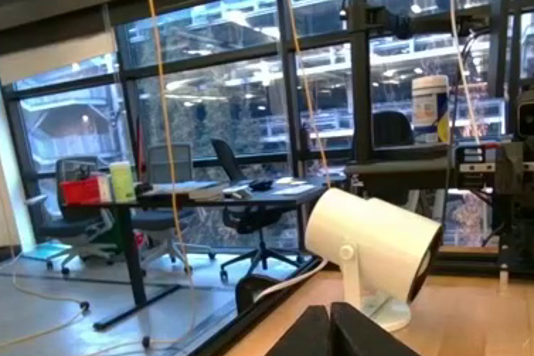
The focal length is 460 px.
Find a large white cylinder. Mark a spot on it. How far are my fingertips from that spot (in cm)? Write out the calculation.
Where the fingertips would meet: at (331, 323), depth ≈ 11.0 cm
Large white cylinder: at (393, 236), depth ≈ 53.7 cm
Forward = object depth − fingertip depth = 53.7 − 11.0 = 42.7 cm
Right of the fingertips ≈ 11.2 cm
Down from the fingertips ≈ -2.8 cm
Total distance = √(forward² + right² + down²) = √(42.7² + 11.2² + (-2.8)²) = 44.2 cm
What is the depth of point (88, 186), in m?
2.647
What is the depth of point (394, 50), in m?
2.851
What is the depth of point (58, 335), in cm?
290.5
